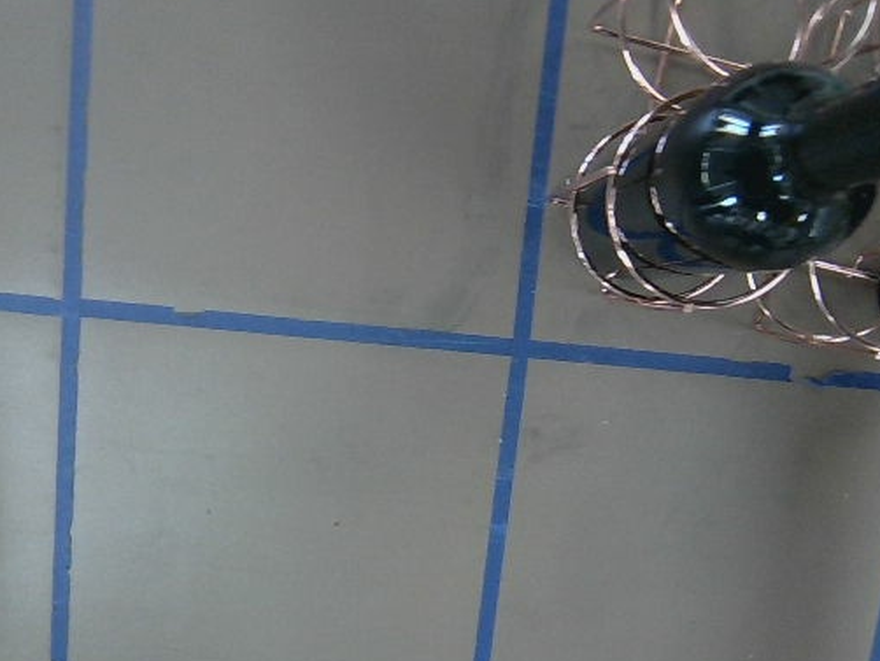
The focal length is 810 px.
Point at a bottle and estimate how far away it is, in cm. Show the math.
Position in the image: (751, 177)
Endpoints: (773, 65), (796, 264)
Apparent size = √((796 − 773)² + (264 − 65)²) = 200 px
True size ≈ 6.8 cm
Depth = focal length × true size / apparent size = 810 × 6.8 / 200 = 27.5 cm
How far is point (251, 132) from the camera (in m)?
0.425
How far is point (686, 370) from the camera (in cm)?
45.2
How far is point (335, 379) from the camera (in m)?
0.447
